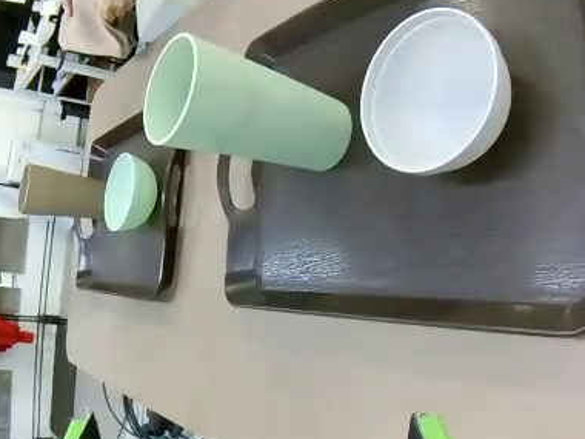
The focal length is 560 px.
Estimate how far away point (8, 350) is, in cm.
430.5
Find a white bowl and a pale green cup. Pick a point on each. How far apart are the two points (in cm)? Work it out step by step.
White bowl: pixel (436, 85), depth ≈ 37.5 cm
Pale green cup: pixel (211, 100), depth ≈ 37.6 cm
Difference in the image plane ≈ 16.3 cm
Depth difference = 37.6 − 37.5 = 0.1 cm
Total distance = √(difference in the image plane² + depth difference²) = √(16.3² + 0.1²) = 16.3 cm
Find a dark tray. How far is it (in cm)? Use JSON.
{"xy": [502, 244], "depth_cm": 33.8}
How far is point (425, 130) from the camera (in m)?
0.380
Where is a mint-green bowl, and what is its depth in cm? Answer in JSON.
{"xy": [133, 185], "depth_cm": 73.3}
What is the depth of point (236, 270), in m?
0.574
